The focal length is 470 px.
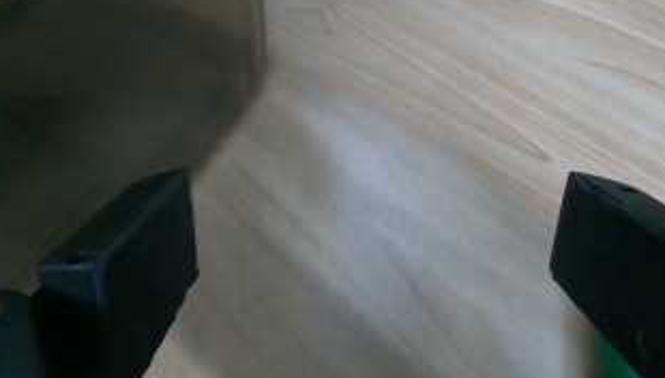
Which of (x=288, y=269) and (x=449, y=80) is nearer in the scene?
(x=288, y=269)

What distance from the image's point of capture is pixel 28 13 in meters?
0.190

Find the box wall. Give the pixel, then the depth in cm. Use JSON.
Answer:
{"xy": [56, 69], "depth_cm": 17.6}

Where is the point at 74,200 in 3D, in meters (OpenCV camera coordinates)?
(-0.085, 0.004, 0.152)

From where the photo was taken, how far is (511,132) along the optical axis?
0.160m

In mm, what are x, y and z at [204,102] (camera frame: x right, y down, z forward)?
(-46, -32, 168)

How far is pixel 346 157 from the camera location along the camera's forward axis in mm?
157

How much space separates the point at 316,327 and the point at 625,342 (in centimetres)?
7.9

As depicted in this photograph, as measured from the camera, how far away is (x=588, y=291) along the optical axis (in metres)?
0.084

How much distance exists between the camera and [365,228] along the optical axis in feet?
0.479

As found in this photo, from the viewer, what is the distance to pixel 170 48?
0.590 ft

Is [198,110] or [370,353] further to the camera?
[198,110]

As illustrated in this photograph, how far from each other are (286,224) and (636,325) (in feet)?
0.318

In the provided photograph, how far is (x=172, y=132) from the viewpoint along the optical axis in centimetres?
16.3

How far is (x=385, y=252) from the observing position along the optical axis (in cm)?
14.3

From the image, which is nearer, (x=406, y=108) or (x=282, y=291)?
(x=282, y=291)

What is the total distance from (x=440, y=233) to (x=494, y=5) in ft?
0.334

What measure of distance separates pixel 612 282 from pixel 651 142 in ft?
0.344
